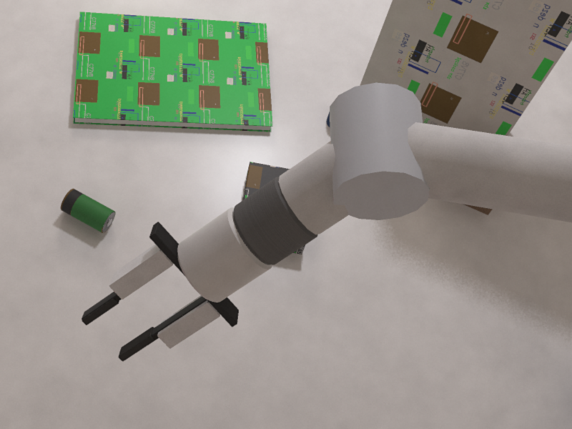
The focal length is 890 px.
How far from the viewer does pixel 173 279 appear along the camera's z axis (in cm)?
91.0

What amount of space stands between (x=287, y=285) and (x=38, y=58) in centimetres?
39.0

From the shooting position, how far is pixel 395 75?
1010 mm

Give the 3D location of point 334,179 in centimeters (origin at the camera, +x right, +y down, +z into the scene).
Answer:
(3.4, -2.5, 62.1)

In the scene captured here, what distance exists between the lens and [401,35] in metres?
0.957

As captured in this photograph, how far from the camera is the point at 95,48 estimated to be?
1.020m

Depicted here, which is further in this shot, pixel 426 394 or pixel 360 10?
pixel 360 10

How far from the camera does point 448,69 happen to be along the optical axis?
0.968m

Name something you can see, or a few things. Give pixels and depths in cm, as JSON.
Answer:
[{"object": "book", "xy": [172, 73], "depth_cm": 102.1}]

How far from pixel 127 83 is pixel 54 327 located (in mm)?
297

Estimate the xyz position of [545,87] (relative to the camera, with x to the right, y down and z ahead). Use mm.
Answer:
(327, -160, 1119)

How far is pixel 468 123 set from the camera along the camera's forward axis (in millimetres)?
1023

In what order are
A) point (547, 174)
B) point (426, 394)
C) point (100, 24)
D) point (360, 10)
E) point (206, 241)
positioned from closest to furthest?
point (547, 174) < point (206, 241) < point (426, 394) < point (100, 24) < point (360, 10)

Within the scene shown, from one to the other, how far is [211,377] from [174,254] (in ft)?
0.770

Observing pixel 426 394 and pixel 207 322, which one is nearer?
pixel 207 322

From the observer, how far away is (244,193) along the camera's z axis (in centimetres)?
95.6

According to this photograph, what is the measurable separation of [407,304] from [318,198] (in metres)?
0.343

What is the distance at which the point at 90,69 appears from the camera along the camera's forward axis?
1005 millimetres
